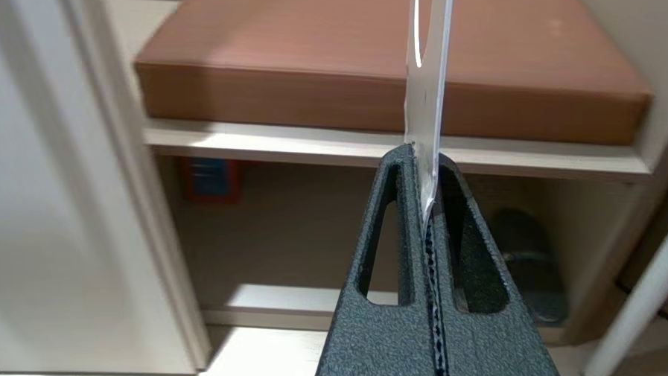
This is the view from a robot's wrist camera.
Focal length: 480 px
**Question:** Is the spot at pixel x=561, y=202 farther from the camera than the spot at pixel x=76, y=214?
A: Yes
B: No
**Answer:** A

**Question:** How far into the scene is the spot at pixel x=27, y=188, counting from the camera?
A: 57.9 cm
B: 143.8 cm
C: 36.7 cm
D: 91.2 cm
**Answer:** A

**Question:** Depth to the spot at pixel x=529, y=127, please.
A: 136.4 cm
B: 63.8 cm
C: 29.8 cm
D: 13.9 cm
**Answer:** B

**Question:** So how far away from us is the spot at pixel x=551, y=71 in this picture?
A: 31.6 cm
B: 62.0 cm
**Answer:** B

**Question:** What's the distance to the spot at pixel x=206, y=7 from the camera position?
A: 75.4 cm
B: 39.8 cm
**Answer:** A

